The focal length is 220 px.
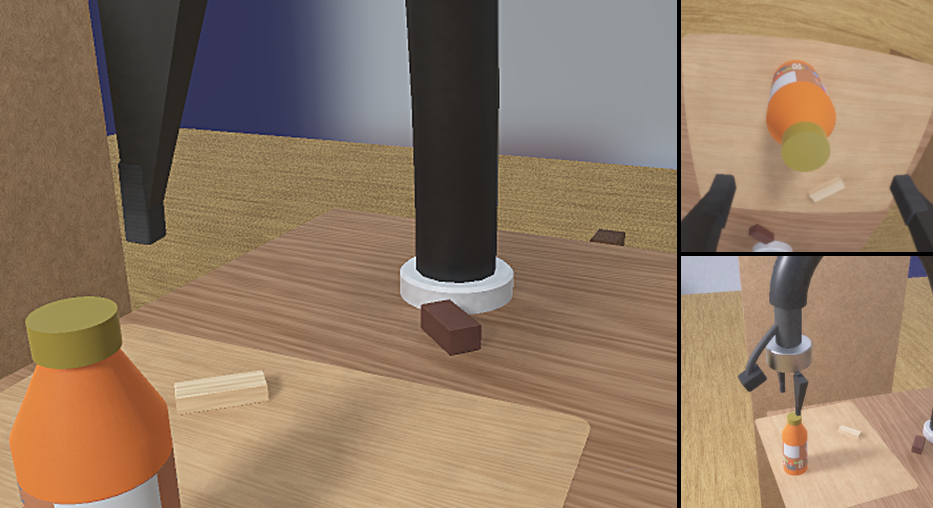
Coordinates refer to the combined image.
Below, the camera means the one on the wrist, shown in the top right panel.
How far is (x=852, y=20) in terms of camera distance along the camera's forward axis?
3.428 ft

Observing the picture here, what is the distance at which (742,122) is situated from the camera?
10.68 inches

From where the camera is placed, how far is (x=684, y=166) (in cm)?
29.9

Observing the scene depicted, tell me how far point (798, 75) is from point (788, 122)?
57mm

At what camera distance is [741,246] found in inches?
16.47

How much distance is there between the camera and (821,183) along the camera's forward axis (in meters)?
0.34

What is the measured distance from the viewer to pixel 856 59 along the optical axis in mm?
245

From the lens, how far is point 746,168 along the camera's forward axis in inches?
12.12

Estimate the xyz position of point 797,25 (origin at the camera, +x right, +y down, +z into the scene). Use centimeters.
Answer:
(-4.4, -51.6, 103.9)

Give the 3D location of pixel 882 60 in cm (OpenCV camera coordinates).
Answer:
(9.3, -8.0, 24.7)

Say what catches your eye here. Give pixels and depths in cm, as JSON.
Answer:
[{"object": "bottle", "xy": [801, 115], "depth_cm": 14.1}, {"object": "block", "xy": [826, 188], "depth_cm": 32.6}]

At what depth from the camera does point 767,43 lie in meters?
0.23
